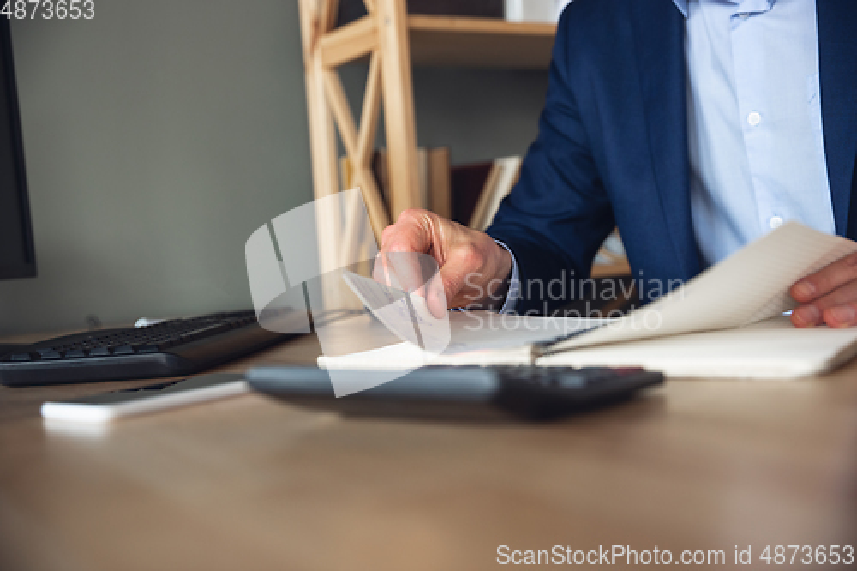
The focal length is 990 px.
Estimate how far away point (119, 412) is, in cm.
44.0
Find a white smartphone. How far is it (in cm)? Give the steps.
Pixel: (146, 398)
Edge pixels: (41, 415), (245, 383)
Size in the image = sqrt((245 - 41)^2 + (415 - 383)^2) = 206 px
Real size ≈ 9.5 cm
Depth = focal length * real size / size in the image = 990 * 9.5 / 206 = 45.7 cm
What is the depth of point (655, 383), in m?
0.430
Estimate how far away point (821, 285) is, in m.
0.546
